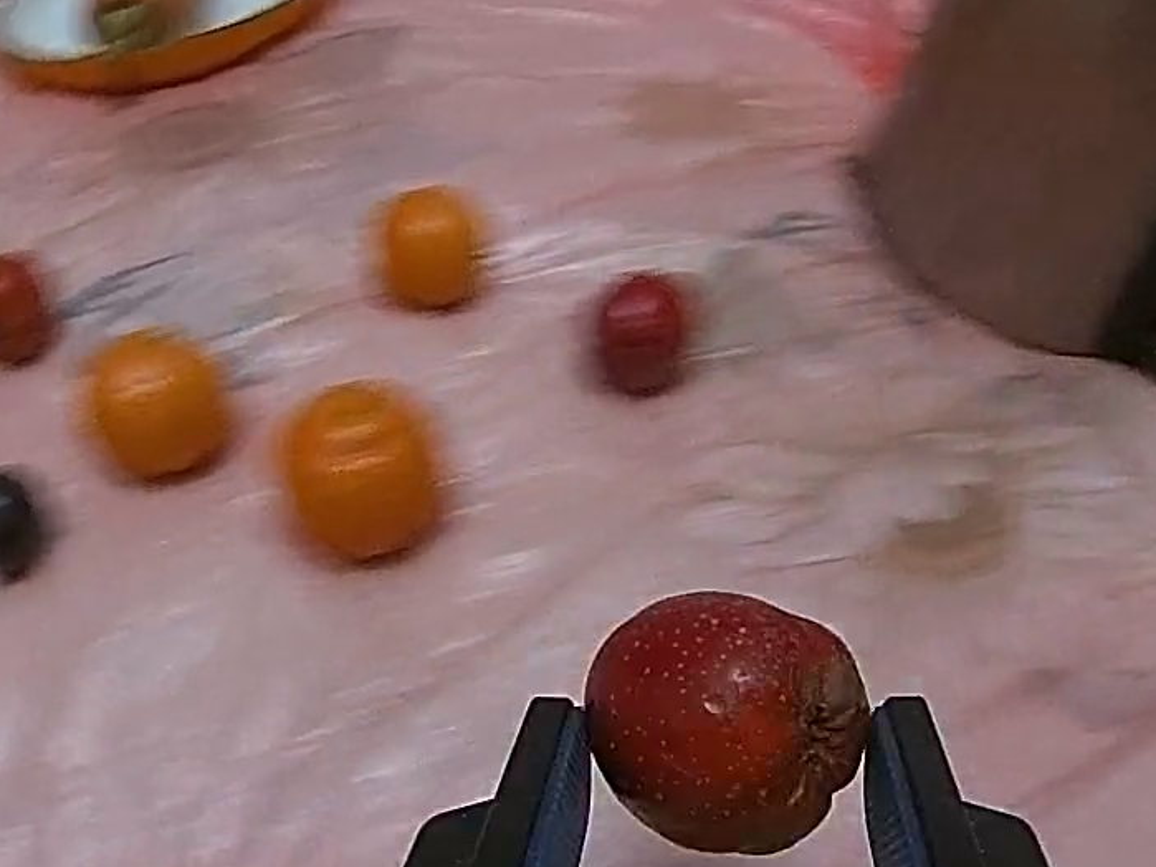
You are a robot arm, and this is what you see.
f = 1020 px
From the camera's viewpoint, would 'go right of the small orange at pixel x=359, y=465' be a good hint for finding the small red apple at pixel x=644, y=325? Yes
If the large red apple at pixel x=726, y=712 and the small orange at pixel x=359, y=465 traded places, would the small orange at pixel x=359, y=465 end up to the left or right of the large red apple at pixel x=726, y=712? Right
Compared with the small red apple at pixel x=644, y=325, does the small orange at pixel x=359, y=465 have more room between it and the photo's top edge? Yes
